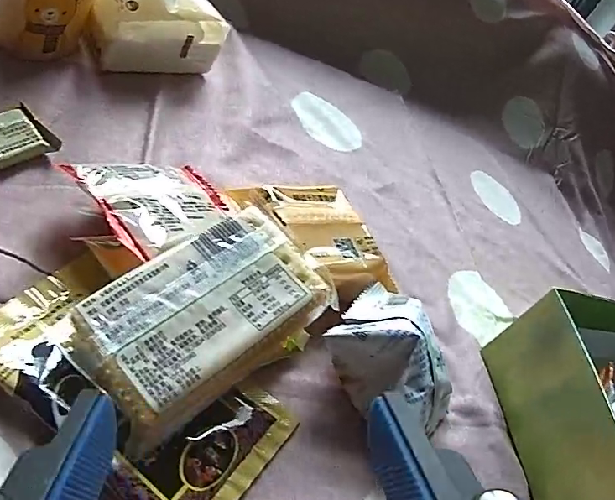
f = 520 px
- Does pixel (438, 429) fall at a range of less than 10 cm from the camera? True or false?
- False.
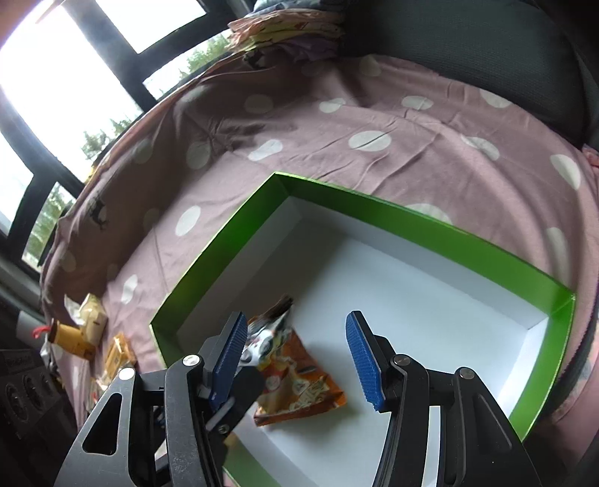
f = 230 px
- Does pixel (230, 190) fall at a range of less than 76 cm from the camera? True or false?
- True.
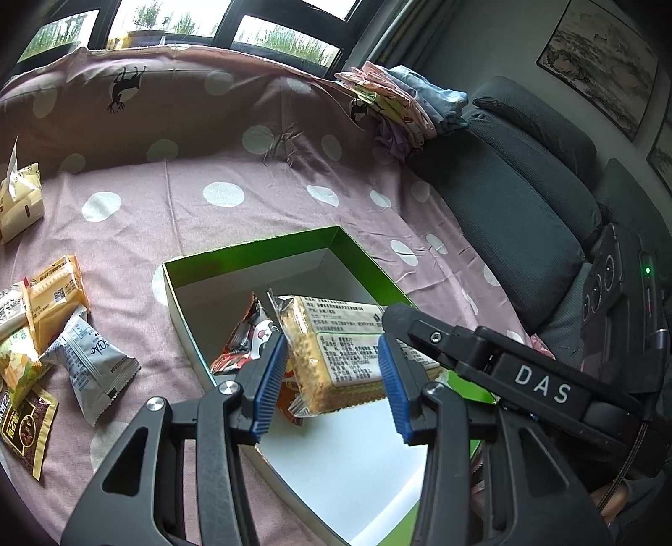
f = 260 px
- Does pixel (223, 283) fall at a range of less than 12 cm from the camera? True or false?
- False.
